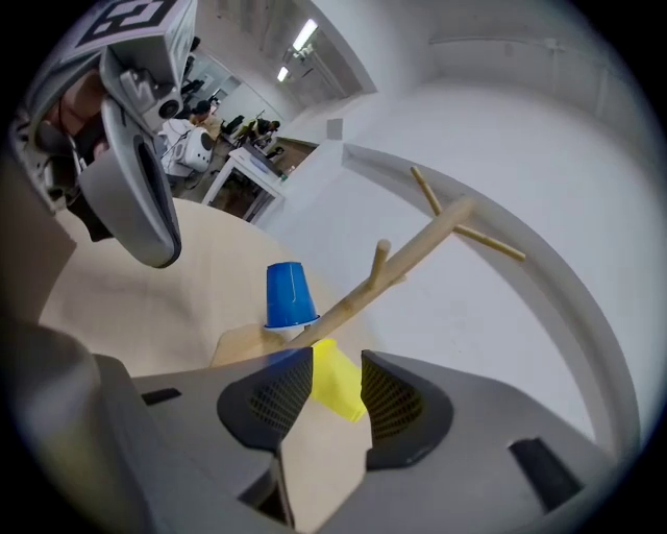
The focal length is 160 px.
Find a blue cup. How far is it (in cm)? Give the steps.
Pixel: (290, 307)
Edge pixels: (283, 263), (292, 326)
Span in pixels = sqrt((292 - 283)^2 + (326 - 263)^2) = 64 px
Physical span ≈ 7.4 cm
Distance = focal length * physical span / span in pixels = 160 * 7.4 / 64 = 18.5 cm
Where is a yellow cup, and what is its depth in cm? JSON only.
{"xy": [337, 377], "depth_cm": 13.6}
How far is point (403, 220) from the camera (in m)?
0.80
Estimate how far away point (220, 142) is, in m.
2.95
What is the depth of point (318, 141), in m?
1.79
